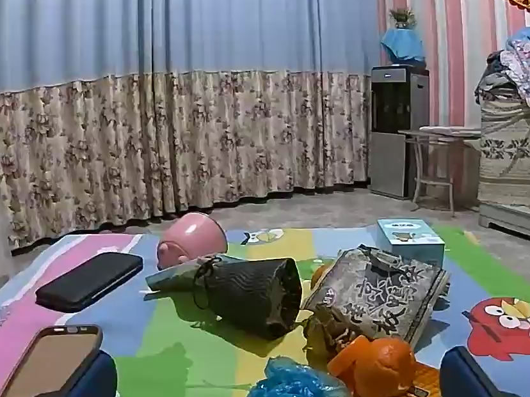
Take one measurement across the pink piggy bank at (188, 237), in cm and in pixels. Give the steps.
True size ≈ 8.6 cm
Edges: (156, 246), (222, 228)
Apparent size = √((222 - 156)² + (246 - 228)²) = 68 px
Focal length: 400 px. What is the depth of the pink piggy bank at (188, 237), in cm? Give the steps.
Depth = focal length · true size / apparent size = 400 · 8.6 / 68 = 50.6 cm
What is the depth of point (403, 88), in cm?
271.9
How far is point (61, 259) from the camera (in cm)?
54.0
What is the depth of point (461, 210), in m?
2.578
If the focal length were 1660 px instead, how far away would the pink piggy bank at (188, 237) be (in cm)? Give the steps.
Depth = focal length · true size / apparent size = 1660 · 8.6 / 68 = 209.9 cm
